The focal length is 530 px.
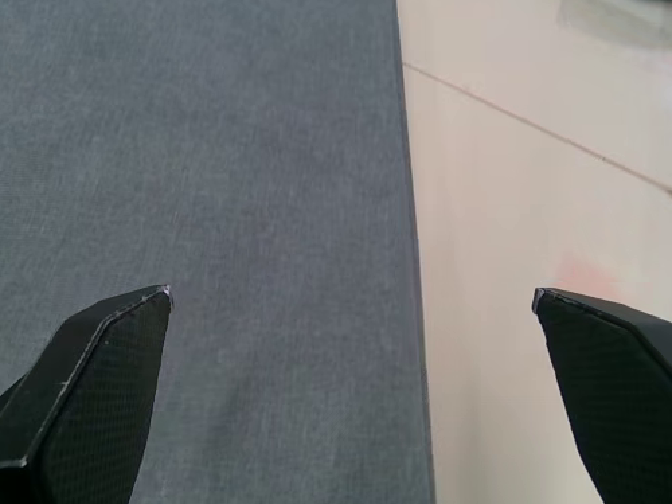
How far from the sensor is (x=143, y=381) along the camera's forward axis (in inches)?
3.31

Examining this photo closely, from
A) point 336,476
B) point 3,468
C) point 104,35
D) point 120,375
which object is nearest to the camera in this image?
point 3,468

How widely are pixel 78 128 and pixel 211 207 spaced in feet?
0.18

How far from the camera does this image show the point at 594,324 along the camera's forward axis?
0.09 metres

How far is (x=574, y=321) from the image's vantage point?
92 millimetres

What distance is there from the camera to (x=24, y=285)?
15.3cm

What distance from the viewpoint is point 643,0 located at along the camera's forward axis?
41.1 cm

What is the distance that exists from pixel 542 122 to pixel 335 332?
0.19 meters

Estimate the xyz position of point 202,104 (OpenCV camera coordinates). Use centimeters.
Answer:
(-5.4, -5.9, 21.0)

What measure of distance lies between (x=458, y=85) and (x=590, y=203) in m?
0.09

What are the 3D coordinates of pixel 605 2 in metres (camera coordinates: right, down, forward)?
(0.197, -0.183, 0.397)

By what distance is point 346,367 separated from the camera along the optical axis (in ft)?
0.57

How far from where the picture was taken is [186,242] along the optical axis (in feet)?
0.59

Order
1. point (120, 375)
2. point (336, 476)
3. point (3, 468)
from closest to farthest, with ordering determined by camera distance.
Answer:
point (3, 468) < point (120, 375) < point (336, 476)

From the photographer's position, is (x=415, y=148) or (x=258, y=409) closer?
(x=258, y=409)

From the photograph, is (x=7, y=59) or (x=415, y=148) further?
(x=415, y=148)

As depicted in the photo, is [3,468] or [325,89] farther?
[325,89]

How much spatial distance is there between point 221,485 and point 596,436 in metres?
0.10

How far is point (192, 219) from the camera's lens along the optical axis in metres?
0.18

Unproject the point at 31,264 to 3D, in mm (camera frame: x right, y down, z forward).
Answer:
(-94, 4, 157)

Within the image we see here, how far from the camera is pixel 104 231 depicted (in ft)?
0.56

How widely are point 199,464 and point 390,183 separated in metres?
0.13

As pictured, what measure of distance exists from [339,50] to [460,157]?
0.08m
